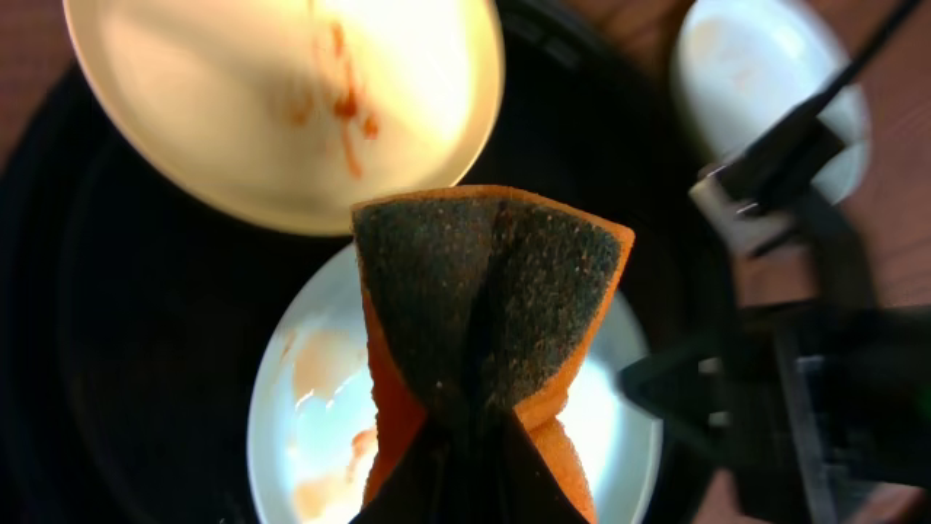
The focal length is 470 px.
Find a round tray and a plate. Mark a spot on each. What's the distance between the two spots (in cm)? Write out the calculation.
Round tray: pixel (150, 286), depth ≈ 19.9 cm
Plate: pixel (306, 106), depth ≈ 22.8 cm
Offset across the image ≈ 10.2 cm
Depth offset = 22.8 - 19.9 = 2.9 cm
Total distance = √(offset across the image² + depth offset²) = √(10.2² + 2.9²) = 10.6 cm
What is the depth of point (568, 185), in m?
0.290
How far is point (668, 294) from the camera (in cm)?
30.2
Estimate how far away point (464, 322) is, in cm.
8.2
